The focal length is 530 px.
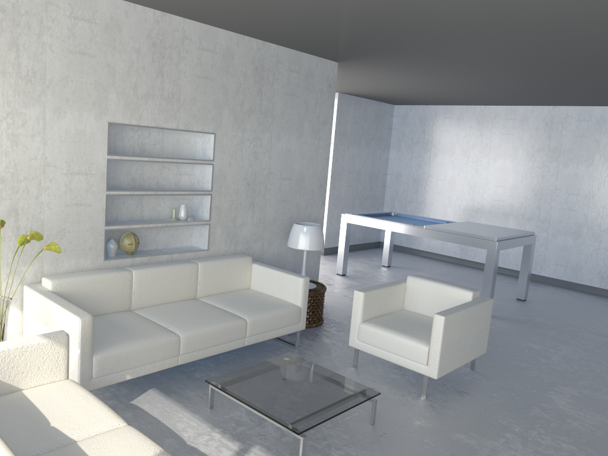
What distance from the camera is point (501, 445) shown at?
10.0 ft

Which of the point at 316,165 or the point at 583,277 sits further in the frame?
the point at 583,277

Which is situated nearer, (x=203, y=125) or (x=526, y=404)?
(x=526, y=404)

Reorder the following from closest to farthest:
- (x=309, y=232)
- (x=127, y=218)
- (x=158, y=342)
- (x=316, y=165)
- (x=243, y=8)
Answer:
(x=158, y=342)
(x=243, y=8)
(x=127, y=218)
(x=309, y=232)
(x=316, y=165)

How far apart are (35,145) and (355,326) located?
2.51 meters

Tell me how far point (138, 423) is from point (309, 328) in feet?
6.84

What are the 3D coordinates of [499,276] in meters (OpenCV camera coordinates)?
(2.88, 0.72, 7.76)

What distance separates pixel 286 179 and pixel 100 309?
216cm

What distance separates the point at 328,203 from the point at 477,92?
2.71m

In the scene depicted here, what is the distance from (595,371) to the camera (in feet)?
14.2

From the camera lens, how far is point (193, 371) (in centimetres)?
369

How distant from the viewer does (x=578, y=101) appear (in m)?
6.69

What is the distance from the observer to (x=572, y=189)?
7225mm

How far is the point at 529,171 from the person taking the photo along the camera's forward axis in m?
7.60

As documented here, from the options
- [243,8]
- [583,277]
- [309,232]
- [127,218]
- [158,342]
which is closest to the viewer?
[158,342]

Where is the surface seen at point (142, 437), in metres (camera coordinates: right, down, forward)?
(-0.66, 0.86, 2.16)

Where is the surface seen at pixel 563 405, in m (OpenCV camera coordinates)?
(1.79, 1.23, 3.65)

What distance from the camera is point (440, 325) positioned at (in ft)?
11.4

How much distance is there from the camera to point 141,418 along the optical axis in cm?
302

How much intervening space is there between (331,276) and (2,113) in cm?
452

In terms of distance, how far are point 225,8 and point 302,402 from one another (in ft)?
8.53

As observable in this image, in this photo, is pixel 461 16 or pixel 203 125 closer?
pixel 461 16

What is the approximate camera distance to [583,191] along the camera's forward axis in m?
7.13
